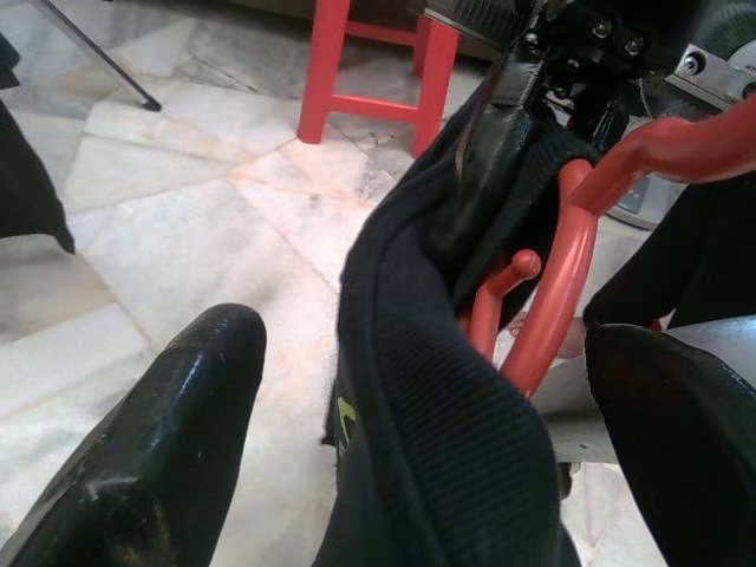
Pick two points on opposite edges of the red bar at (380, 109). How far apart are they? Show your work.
Physical span ≈ 19.4 cm
Opposite edges: (331, 101), (416, 115)
Apparent span = √((416 - 331)² + (115 - 101)²) = 86 px
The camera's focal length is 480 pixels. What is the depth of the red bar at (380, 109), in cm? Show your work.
Depth = focal length · physical span / apparent span = 480 · 19.4 / 86 = 108.3 cm
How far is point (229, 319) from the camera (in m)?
0.087
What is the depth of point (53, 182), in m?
0.956
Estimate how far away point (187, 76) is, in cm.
118.3
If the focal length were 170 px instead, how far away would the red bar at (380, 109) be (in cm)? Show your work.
Depth = focal length · physical span / apparent span = 170 · 19.4 / 86 = 38.3 cm
